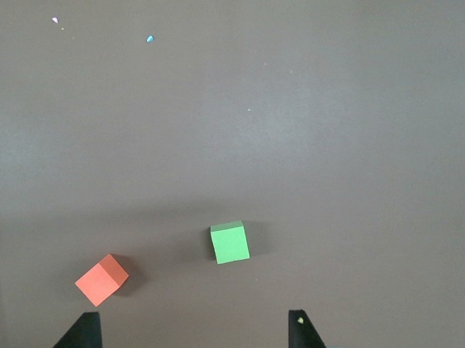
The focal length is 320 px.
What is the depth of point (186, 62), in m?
0.583
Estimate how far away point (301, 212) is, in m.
0.613
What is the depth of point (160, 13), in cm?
57.3
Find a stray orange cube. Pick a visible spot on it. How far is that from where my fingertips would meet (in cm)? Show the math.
Where the fingertips would meet: at (195, 315), depth ≈ 16.4 cm
Stray orange cube: at (102, 279), depth ≈ 57.6 cm
Forward = object depth − fingertip depth = 57.6 − 16.4 = 41.2 cm
Right of the fingertips ≈ -19.7 cm
Down from the fingertips ≈ 8.6 cm
Total distance = √(forward² + right² + down²) = √(41.2² + (-19.7)² + 8.6²) = 46.5 cm
